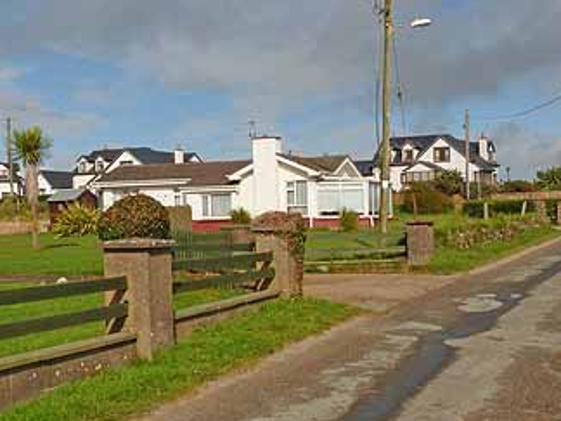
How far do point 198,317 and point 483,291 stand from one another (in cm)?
785

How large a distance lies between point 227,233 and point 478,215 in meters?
41.7

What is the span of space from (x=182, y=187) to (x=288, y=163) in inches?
267

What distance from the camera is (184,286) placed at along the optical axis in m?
11.4

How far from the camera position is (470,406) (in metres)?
7.32

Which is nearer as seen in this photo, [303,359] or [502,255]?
[303,359]

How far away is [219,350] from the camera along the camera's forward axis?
9.78m

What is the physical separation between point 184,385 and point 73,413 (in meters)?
1.42

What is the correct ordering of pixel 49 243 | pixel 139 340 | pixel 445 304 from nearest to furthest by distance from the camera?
pixel 139 340 → pixel 445 304 → pixel 49 243

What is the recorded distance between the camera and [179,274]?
17035 mm

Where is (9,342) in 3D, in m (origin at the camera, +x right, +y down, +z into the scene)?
(-3.65, 1.81, 11.92)

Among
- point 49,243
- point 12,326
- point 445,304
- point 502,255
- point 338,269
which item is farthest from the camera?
point 49,243

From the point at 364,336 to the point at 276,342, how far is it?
4.61 feet

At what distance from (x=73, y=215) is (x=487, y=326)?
2842 centimetres

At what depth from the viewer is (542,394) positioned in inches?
304

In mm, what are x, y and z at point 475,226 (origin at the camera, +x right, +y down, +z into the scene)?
(6822, 532, 29110)

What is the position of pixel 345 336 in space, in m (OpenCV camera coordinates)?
(0.89, 1.74, 11.48)

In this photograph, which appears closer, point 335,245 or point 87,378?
point 87,378

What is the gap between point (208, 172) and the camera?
171 ft

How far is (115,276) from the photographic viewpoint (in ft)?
31.0

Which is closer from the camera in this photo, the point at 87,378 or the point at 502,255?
the point at 87,378

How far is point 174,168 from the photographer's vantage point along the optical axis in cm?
5425

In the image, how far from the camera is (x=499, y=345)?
10.5m
